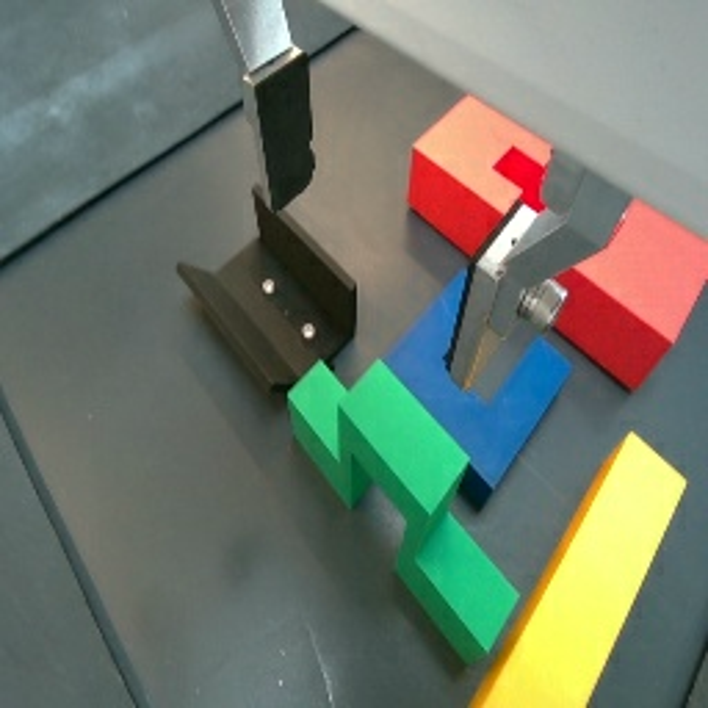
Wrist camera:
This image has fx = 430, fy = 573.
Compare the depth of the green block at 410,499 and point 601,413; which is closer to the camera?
The green block at 410,499 is in front.
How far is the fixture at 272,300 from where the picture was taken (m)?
It's 0.37 m away.
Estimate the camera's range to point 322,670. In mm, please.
Point 322,670 sits about 253 mm away.
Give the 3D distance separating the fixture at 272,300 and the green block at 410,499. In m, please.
Around 0.21 m.
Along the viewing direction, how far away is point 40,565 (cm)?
Approximately 27 cm.
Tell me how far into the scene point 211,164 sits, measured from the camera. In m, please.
0.45 m or so.
